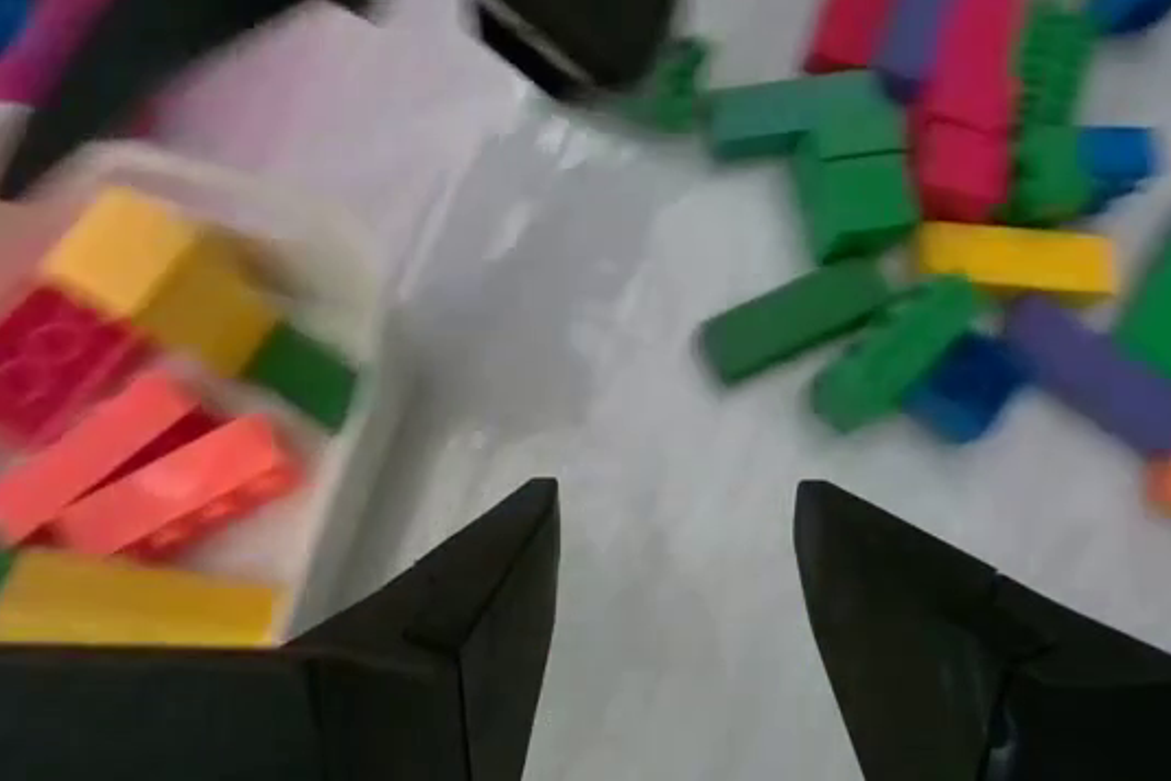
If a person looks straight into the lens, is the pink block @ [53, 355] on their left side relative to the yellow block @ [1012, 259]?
No
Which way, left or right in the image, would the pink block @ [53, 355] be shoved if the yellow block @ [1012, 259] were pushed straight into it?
Left
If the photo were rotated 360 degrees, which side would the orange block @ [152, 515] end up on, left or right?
Left
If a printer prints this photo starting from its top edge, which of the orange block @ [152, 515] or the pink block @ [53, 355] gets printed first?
The pink block
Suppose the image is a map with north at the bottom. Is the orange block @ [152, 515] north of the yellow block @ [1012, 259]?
Yes
